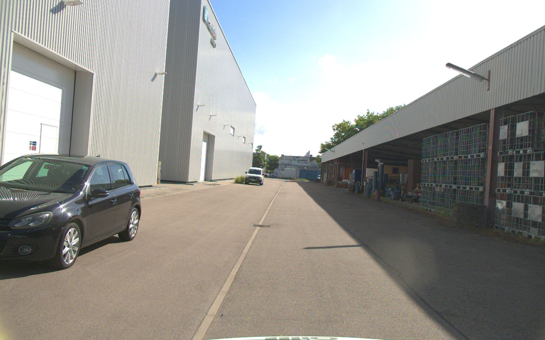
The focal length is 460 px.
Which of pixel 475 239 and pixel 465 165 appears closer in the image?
pixel 475 239

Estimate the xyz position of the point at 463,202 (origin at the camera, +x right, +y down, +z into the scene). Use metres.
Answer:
(6.35, 1.16, 15.66)

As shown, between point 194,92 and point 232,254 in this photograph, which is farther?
point 194,92

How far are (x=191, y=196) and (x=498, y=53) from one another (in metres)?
14.2

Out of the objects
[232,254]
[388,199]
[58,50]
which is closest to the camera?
[232,254]

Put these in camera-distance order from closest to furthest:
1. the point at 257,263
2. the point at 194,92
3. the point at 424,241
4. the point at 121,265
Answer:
the point at 121,265, the point at 257,263, the point at 424,241, the point at 194,92

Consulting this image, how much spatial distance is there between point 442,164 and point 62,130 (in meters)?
15.6

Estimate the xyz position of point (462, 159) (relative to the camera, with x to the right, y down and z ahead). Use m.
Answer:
(7.42, -0.31, 18.35)

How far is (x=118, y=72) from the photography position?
63.9 ft

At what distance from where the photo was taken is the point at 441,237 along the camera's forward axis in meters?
12.1

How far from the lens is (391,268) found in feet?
25.1

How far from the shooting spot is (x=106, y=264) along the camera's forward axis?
6.67 metres

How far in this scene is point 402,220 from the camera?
1650 centimetres

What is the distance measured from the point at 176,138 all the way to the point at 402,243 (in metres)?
26.9

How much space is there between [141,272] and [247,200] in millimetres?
17371

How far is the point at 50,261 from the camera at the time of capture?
20.1 feet

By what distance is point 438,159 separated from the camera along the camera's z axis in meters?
21.1

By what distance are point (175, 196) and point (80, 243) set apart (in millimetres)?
14374

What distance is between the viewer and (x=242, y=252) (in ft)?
29.4

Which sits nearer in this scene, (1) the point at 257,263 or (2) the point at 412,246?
(1) the point at 257,263

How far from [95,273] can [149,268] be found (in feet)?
2.67

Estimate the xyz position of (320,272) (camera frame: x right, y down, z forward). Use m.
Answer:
(0.68, 1.58, 7.20)

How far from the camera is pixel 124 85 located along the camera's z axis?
66.6ft
